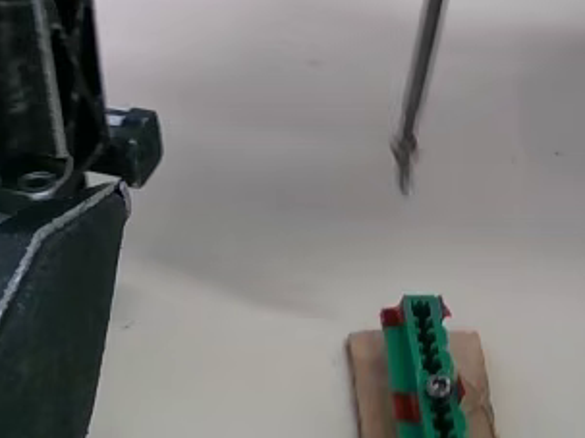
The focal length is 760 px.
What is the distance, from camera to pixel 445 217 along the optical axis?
8.27 inches

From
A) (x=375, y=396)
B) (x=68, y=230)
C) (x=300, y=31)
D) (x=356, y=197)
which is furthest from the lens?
(x=300, y=31)

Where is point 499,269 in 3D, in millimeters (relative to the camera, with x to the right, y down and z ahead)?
(53, 13, 195)

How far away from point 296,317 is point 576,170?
0.099 metres

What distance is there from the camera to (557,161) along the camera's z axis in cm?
22.7

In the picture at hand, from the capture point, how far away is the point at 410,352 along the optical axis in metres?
0.160

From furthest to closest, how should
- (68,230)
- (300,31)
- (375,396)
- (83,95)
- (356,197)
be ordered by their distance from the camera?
(300,31), (356,197), (375,396), (83,95), (68,230)

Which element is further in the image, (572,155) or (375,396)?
(572,155)

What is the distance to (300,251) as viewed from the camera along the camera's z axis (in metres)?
0.201

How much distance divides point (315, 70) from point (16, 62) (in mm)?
166

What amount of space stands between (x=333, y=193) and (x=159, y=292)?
57mm

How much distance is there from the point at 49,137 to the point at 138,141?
0.98 inches

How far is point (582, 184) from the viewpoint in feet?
0.717

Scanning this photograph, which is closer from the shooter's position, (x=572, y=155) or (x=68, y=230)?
(x=68, y=230)

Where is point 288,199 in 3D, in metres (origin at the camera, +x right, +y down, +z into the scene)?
(-0.001, -0.006, 0.217)

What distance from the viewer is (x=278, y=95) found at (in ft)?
0.836

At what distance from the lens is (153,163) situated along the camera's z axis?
0.148 m

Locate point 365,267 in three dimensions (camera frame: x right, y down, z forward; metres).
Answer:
(0.019, 0.012, 0.197)

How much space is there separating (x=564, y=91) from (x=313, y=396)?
14.6 cm

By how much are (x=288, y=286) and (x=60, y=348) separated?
11.5 centimetres

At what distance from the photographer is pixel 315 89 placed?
0.842ft

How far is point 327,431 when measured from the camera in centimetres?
16.4

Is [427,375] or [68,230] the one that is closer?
[68,230]
